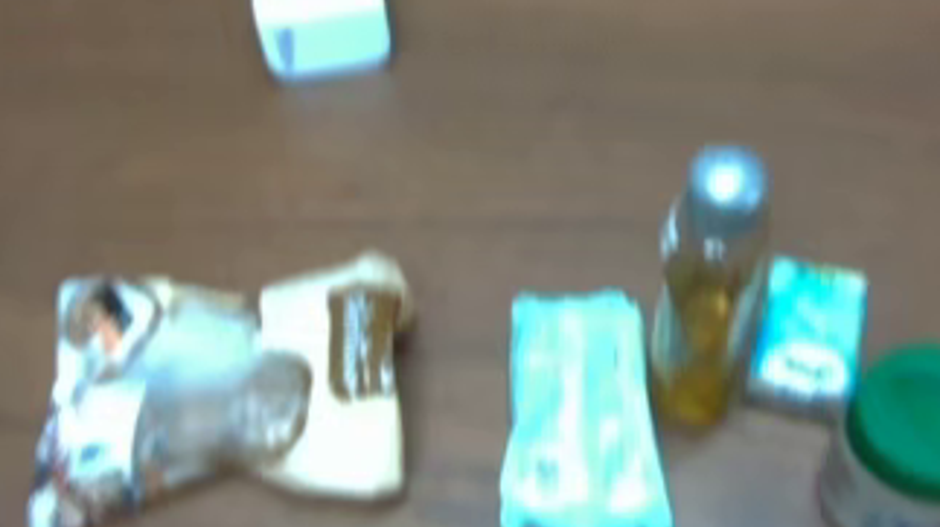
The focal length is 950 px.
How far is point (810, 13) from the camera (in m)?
0.659
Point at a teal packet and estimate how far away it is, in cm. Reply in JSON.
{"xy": [580, 473], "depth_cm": 45.3}
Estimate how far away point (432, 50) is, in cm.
68.1
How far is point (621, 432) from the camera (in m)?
0.458
